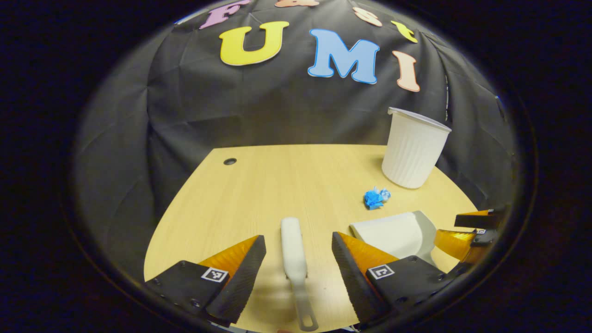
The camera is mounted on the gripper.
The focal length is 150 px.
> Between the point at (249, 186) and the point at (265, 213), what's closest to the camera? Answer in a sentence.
Comparing the point at (249, 186) and the point at (265, 213), the smaller distance from the camera belongs to the point at (265, 213).
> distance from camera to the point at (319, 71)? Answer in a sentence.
The estimated depth of the point at (319, 71) from the camera is 494 mm.
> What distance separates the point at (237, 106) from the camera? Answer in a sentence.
The point at (237, 106) has a depth from the camera of 567 mm.
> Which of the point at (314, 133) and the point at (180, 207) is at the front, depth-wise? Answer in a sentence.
In the comparison between the point at (314, 133) and the point at (180, 207), the closer to the camera is the point at (180, 207).
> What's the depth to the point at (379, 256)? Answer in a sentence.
The point at (379, 256) is at a depth of 79 mm.
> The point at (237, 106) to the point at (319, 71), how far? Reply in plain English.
Straight-line distance, the point at (237, 106) to the point at (319, 71): 401 mm.
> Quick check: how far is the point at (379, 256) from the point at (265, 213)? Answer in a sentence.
Measured in 3D, the distance from the point at (379, 256) to the point at (265, 213) is 292 mm.
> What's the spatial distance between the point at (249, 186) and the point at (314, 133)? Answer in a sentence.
The 3D distance between the point at (249, 186) and the point at (314, 133) comes to 423 mm.
